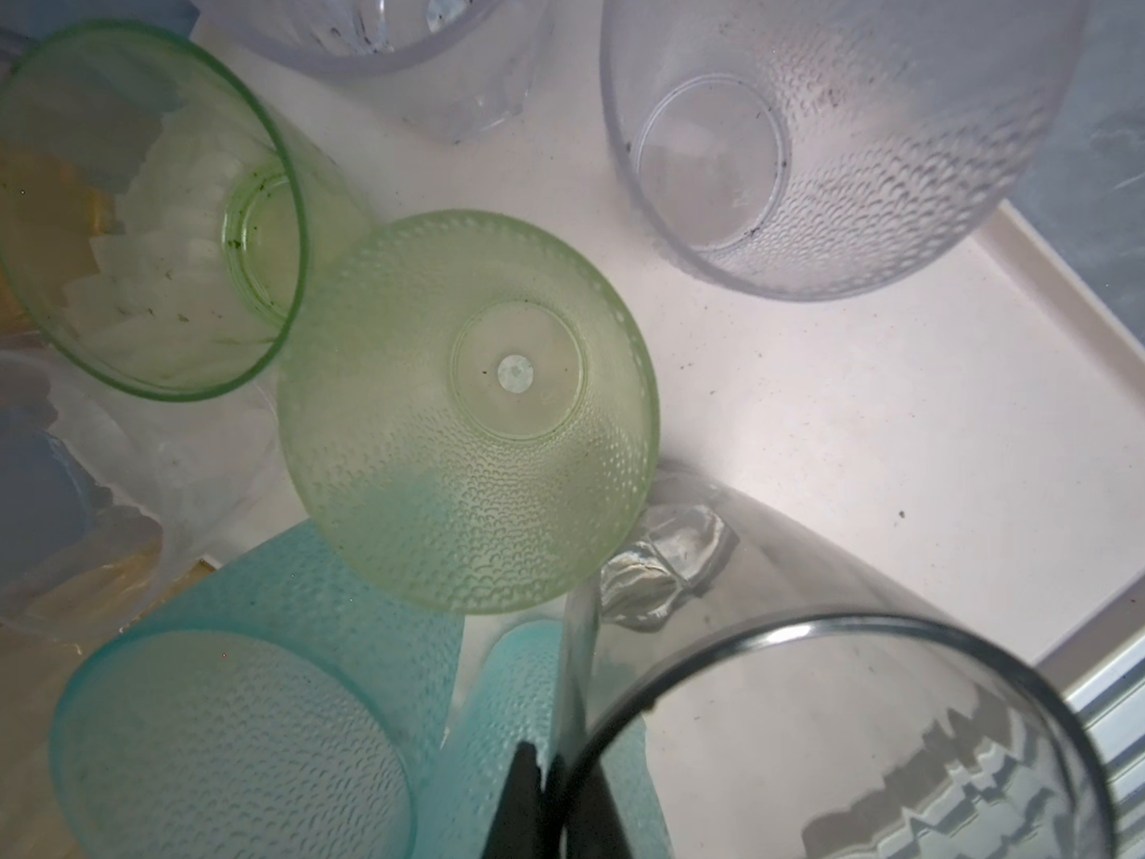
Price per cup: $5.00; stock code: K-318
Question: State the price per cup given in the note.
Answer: $5.00

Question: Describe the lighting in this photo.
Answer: The lighting is soft and rather dim, with darker areas toward the edges.

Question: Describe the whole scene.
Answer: Several translucent cups, some with a bumpy texture, are gathered on a pale, tray-like surface with a raised edge. Two are green, others are blue-tinted or clear, and a clear one with a dark-looking rim is at the lower right. Dark gripper tips poke in at the bottom, and small dark specks are scattered on the pale surface.

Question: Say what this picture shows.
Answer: It shows a close view from above of several see-through cups in green, blue and clear, standing on a white surface.

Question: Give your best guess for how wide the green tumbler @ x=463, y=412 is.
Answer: 0.076 meters

